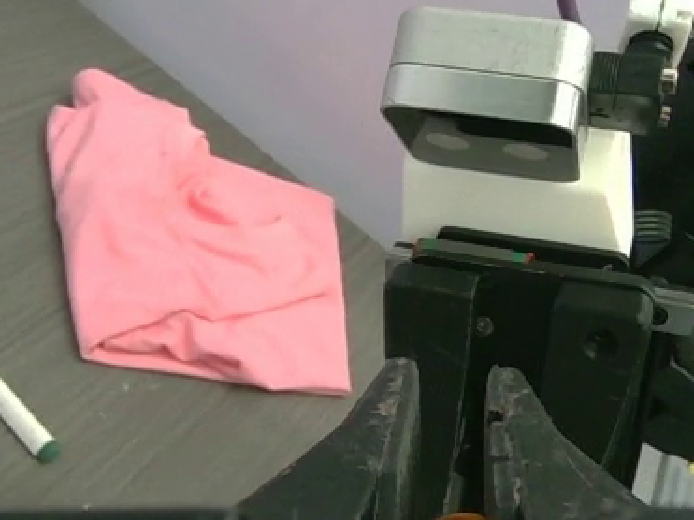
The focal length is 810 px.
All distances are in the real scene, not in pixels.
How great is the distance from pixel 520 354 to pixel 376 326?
488 millimetres

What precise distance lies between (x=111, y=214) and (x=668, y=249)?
1.389 ft

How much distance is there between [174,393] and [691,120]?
399mm

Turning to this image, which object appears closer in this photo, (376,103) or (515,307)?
(515,307)

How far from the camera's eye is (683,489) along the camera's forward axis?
2.334 ft

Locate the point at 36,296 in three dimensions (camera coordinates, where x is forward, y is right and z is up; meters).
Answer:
(0.550, -0.196, -0.024)

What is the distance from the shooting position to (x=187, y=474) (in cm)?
50.9

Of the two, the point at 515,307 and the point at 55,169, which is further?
the point at 55,169

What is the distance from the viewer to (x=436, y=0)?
665 millimetres

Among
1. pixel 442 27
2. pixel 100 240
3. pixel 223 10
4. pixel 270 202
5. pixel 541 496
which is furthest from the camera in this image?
pixel 223 10

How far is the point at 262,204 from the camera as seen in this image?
68.8cm

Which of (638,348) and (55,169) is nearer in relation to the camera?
(638,348)

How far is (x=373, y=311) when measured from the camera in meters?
0.691

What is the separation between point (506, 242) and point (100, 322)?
0.393 metres

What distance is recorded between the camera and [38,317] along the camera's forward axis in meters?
0.541

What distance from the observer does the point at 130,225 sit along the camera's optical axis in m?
0.583

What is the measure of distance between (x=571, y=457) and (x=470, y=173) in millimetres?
109

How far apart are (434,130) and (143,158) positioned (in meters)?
0.478

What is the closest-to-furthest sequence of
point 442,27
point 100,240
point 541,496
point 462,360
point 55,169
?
point 541,496 < point 442,27 < point 462,360 < point 100,240 < point 55,169

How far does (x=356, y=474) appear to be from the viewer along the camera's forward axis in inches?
3.67

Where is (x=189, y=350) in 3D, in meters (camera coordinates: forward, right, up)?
(0.555, -0.102, -0.061)

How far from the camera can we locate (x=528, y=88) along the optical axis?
159 millimetres

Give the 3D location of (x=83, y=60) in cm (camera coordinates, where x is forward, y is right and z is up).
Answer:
(74.0, -22.3, 17.1)
